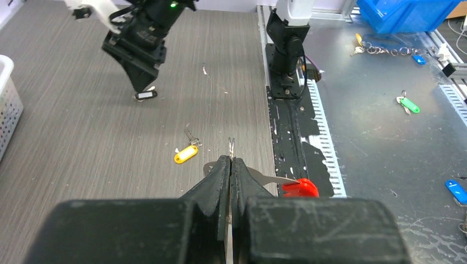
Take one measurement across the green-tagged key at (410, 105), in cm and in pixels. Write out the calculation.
True size ~ 4.9 cm
Endpoints: (401, 99), (419, 111)
Apparent size = sqrt((419 - 401)**2 + (111 - 99)**2) = 22 px
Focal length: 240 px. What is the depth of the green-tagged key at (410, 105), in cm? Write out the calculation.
Depth = focal length * true size / apparent size = 240 * 4.9 / 22 = 53.5 cm
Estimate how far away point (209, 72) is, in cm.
59.5
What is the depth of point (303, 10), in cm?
45.4
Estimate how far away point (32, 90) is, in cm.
52.5
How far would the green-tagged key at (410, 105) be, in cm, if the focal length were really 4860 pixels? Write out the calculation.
Depth = focal length * true size / apparent size = 4860 * 4.9 / 22 = 1082.5 cm
